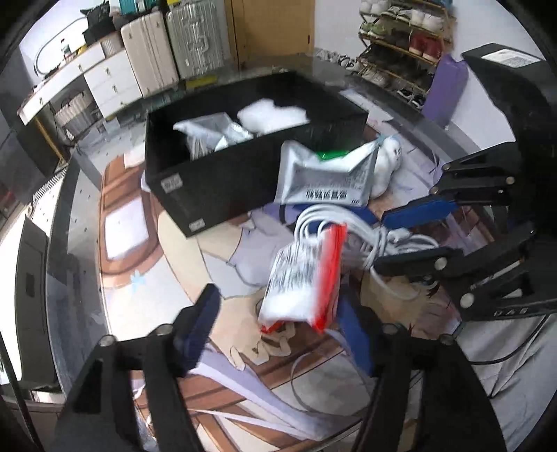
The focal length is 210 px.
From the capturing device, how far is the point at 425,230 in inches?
6.82

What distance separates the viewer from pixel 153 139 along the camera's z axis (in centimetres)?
15.1

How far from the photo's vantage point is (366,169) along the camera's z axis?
0.490 feet

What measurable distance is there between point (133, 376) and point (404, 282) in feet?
0.773

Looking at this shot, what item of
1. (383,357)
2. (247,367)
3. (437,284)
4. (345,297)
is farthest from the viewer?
(437,284)

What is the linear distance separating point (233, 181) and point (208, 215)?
0.037m

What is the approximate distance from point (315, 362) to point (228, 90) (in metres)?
0.259

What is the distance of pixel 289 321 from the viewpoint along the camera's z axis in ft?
0.462

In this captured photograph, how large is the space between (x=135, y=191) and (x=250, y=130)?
0.148 m

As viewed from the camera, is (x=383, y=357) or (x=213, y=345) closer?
(x=383, y=357)

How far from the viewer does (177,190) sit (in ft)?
0.422

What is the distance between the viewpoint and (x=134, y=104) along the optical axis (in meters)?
1.112

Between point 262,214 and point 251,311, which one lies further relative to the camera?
point 262,214

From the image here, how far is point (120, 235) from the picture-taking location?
0.584ft

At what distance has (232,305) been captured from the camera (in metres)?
0.147

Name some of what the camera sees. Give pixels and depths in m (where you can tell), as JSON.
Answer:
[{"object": "blurred red-and-white packet", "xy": [303, 278]}, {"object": "shoe rack", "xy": [400, 45]}, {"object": "black box", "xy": [222, 187], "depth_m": 0.149}, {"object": "white plush toy", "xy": [386, 163], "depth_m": 0.176}, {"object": "silver pouch", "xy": [323, 177], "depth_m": 0.161}, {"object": "coiled white cable", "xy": [362, 236]}]

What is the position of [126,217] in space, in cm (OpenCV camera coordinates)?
(-16.2, -1.4, 18.9)

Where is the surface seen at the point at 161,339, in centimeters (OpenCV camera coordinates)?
(-4.3, 4.0, 6.4)
